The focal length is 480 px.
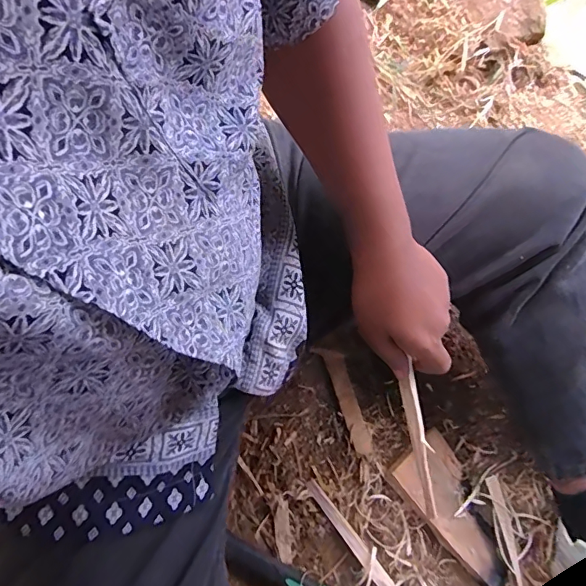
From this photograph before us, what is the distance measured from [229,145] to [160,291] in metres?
0.095

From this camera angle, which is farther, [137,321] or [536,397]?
[536,397]

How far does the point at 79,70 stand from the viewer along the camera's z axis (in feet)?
0.618

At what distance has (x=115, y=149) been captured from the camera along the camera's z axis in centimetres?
22.0

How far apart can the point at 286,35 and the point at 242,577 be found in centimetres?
54.1

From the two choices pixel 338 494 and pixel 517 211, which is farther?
pixel 338 494

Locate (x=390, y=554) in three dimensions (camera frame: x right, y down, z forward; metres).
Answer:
(0.118, 0.315, 0.578)

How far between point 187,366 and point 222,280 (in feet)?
0.181

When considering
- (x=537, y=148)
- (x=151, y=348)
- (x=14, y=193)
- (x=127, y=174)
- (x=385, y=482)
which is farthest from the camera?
(x=385, y=482)

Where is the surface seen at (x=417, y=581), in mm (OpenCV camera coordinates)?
(151, 350, 581)

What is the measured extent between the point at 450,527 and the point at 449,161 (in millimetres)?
434

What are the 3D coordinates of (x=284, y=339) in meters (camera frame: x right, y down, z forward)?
(-0.007, 0.037, 0.384)

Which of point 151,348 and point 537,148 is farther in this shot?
point 537,148

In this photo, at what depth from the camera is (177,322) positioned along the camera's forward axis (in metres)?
0.256

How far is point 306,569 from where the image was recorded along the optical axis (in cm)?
56.2

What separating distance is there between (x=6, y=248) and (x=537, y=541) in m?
0.707

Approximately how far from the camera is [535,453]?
56.0 cm

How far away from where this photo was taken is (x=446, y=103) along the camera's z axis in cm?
83.6

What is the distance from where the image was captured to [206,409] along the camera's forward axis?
37.3 centimetres

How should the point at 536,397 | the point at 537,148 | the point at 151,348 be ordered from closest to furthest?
the point at 151,348 < the point at 537,148 < the point at 536,397

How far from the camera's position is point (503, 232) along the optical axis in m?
0.469

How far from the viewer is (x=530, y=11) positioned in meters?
0.862

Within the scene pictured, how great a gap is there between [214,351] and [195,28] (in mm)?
161
